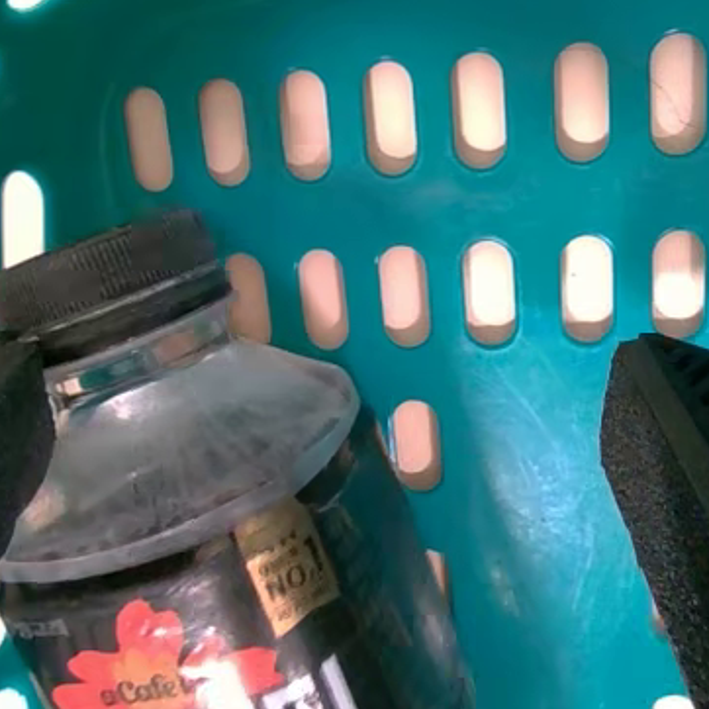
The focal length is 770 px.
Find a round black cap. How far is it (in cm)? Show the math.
Position in the image: (65, 283)
Endpoints: (94, 237), (110, 306)
Span in pixels = sqrt((110 - 94)^2 + (306 - 237)^2) = 71 px
Actual span: about 1.1 cm
Depth = focal length * actual span / span in pixels = 770 * 1.1 / 71 = 11.9 cm
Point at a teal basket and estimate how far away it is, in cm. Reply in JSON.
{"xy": [506, 104], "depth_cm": 15.2}
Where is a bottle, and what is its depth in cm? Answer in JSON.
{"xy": [222, 600], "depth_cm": 11.3}
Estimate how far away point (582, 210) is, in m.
0.155
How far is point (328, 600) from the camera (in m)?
0.119
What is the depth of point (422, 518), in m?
0.177
